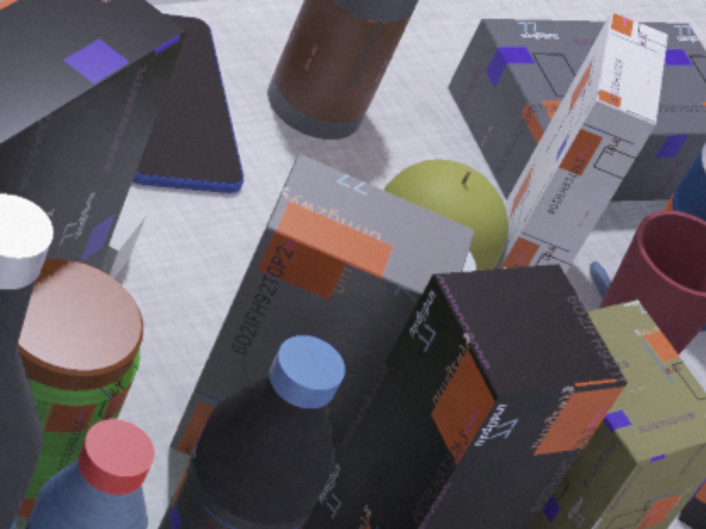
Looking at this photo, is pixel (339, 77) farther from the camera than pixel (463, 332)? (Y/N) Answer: Y
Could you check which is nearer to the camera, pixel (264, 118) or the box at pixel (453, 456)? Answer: box at pixel (453, 456)
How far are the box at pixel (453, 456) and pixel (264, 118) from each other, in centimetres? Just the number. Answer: 42.3
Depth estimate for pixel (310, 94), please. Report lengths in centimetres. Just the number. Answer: 124.6
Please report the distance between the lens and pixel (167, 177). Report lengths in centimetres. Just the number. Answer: 118.6
